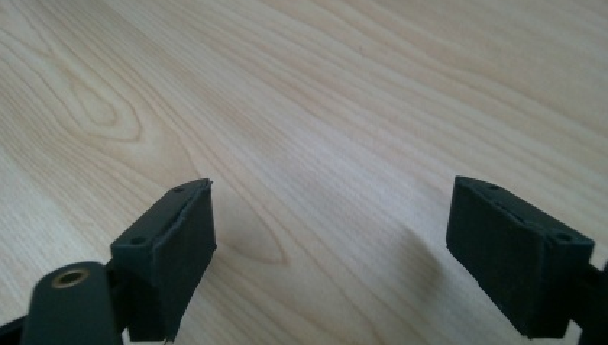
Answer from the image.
Camera-to-surface at 288,242 range?
Answer: 10.9 cm or so.
Which is at a greater distance from the camera, the surface at 338,241 or the surface at 204,190?
Answer: The surface at 338,241.
Depth-wise, the surface at 336,215 or the surface at 281,57: which comes first?
Answer: The surface at 336,215 is nearer.
How far is the surface at 193,81 from me, looking through this camera?
Answer: Depth: 14.0 cm.
distance the surface at 204,190 and the surface at 338,241
Answer: Straight line: 5.0 cm.
what is distance of the surface at 540,136 to the camera
Answer: Roughly 13.4 cm.
